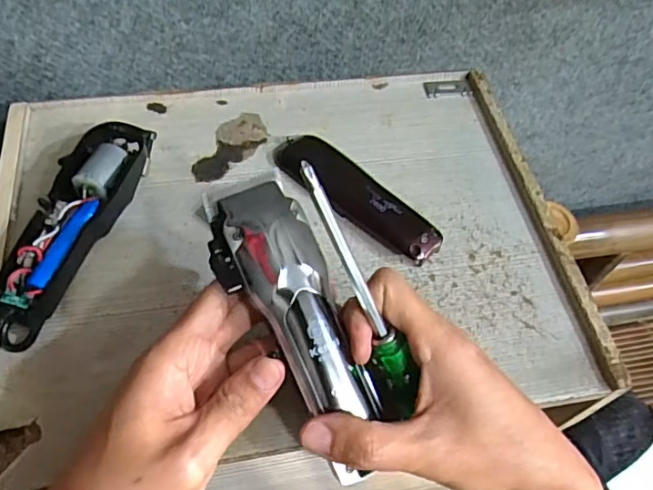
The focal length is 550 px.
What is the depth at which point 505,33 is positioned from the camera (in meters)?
0.536

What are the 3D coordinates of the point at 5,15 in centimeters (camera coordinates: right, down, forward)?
(-24.4, -17.4, 42.2)

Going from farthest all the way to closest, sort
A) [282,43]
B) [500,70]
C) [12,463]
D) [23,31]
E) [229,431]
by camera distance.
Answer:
[500,70], [282,43], [23,31], [12,463], [229,431]

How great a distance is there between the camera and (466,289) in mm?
387

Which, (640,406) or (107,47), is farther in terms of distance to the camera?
(640,406)

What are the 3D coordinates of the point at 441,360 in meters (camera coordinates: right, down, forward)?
(0.057, 0.057, 0.275)

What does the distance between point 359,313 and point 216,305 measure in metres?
0.077

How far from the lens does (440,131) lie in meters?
0.469

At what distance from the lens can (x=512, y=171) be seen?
44.3 cm

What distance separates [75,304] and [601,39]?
0.548 metres

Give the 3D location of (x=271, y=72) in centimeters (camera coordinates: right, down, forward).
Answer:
(-5.1, -16.0, 51.5)

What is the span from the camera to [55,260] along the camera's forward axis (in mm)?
351

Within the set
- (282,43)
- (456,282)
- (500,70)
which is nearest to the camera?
(456,282)

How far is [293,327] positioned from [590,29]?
1.528 feet

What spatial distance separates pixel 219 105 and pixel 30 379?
255 millimetres

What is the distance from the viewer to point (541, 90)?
0.607 metres

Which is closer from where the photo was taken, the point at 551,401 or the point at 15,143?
the point at 551,401

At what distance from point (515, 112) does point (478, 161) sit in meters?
0.211

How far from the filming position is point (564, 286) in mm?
388

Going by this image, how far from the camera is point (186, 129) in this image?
0.451m

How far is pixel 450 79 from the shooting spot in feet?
1.645

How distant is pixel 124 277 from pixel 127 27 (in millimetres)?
213

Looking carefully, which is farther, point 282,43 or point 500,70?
point 500,70
